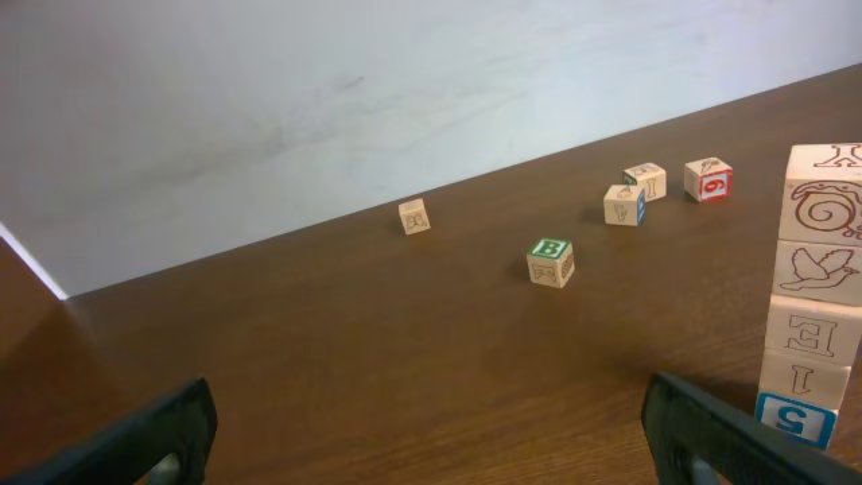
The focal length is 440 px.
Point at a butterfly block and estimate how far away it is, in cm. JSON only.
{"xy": [548, 256], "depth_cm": 37.1}
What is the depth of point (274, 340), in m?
0.429
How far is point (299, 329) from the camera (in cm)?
43.2
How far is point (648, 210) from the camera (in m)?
0.443
